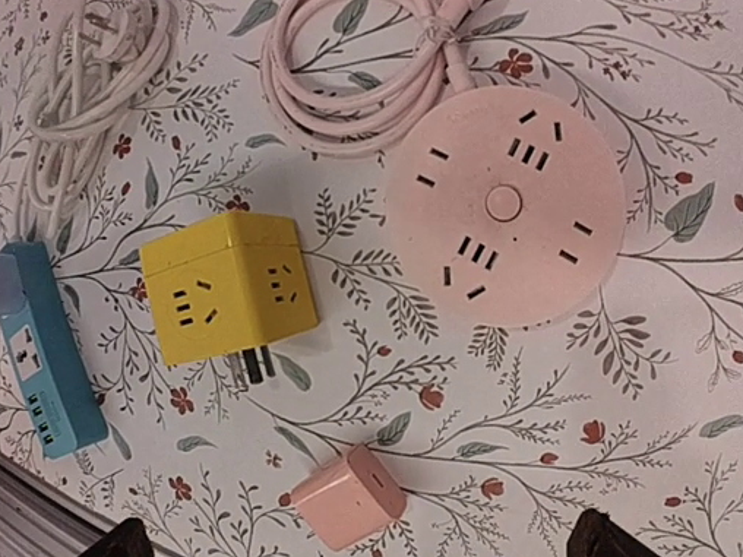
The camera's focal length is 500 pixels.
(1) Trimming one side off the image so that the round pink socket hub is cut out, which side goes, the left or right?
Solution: right
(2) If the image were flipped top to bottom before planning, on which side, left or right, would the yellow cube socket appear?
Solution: left
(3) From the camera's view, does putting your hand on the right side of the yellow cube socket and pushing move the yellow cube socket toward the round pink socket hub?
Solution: no
